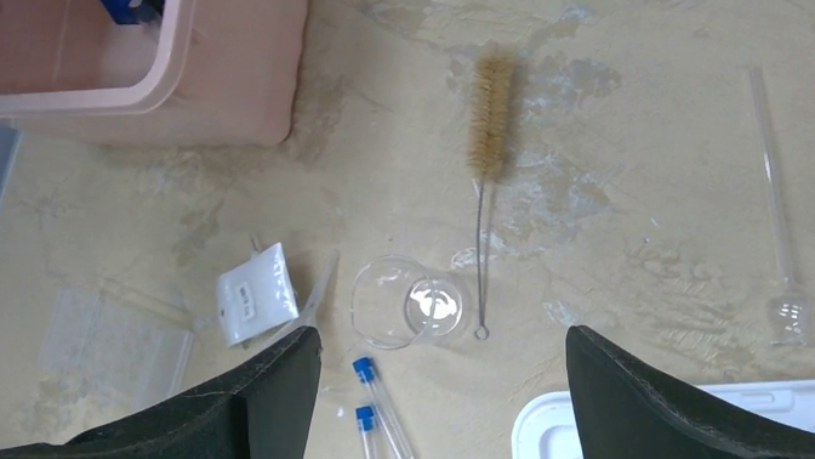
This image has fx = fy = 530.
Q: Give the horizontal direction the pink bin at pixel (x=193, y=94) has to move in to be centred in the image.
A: right
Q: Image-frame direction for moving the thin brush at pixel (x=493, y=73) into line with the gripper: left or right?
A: left
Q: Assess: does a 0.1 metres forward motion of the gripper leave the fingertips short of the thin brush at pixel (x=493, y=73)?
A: yes
